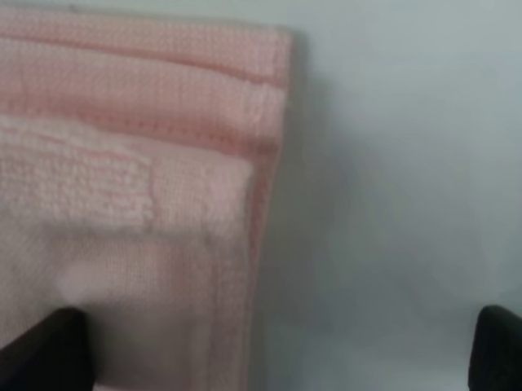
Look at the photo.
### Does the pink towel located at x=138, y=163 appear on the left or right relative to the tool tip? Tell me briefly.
My answer: left.

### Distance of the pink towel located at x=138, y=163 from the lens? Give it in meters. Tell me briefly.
About 0.090 metres from the camera.

